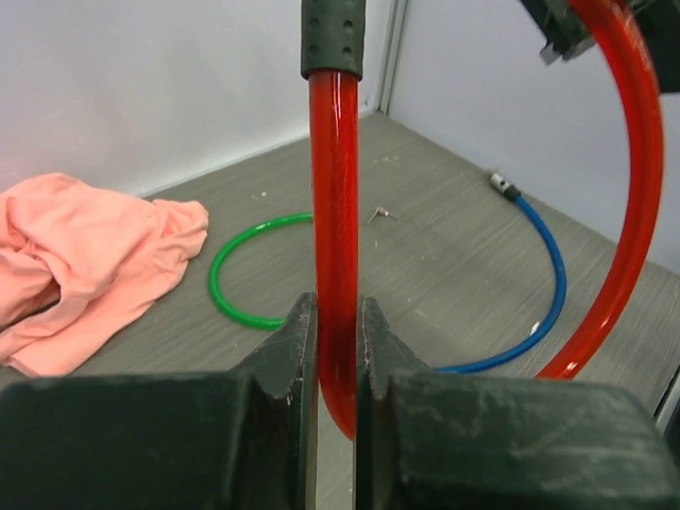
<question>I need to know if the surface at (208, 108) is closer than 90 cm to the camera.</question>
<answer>yes</answer>
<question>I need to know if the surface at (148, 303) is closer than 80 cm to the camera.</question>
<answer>yes</answer>
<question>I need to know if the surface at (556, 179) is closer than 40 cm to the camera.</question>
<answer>no</answer>
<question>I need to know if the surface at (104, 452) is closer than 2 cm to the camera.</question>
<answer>no</answer>
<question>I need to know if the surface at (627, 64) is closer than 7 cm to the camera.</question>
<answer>no</answer>
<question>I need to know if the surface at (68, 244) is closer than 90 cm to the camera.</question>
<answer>yes</answer>
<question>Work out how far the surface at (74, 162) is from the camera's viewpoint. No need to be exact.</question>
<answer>approximately 59 cm</answer>
